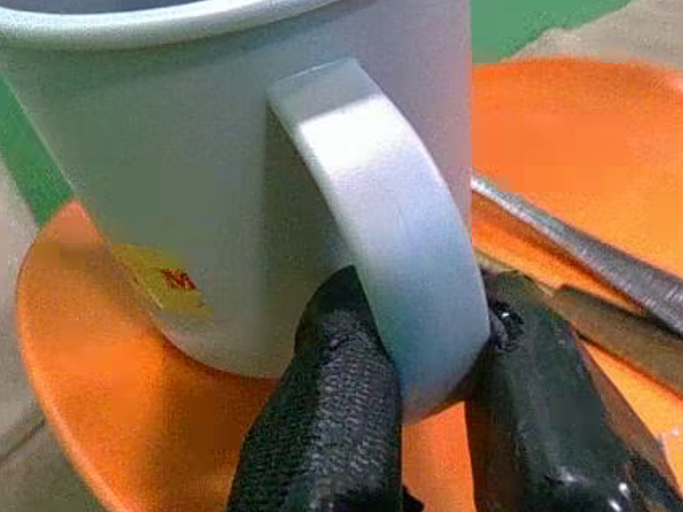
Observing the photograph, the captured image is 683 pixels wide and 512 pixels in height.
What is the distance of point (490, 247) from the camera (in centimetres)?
17.8

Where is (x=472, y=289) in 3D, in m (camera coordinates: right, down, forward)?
(0.015, 0.004, 0.072)

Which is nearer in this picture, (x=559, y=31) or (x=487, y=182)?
(x=487, y=182)

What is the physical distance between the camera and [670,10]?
0.42 meters

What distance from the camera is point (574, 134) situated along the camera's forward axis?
0.22 m

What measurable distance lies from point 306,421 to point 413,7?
0.192ft

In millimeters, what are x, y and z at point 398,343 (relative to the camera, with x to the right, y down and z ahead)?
(6, 10, 72)

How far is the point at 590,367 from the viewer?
0.07 metres

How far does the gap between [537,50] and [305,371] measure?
37.3 centimetres

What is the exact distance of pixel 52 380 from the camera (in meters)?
0.13

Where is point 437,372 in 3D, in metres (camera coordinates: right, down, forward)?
(0.011, 0.013, 0.074)

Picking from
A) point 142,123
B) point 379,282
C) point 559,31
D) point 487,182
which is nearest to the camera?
point 379,282

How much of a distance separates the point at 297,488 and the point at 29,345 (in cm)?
10.0

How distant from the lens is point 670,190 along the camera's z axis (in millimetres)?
196

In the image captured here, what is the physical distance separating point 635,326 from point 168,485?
0.11 m

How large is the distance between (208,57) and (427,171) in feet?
0.10

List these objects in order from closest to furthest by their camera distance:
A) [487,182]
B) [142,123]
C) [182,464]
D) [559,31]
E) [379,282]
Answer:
[379,282]
[142,123]
[182,464]
[487,182]
[559,31]

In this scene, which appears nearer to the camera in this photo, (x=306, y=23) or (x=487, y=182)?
(x=306, y=23)

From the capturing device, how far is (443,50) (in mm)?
102

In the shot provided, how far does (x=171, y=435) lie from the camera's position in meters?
0.13

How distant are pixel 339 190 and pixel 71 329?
3.76 inches

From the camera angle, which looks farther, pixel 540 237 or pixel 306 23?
pixel 540 237

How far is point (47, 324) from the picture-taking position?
143 millimetres
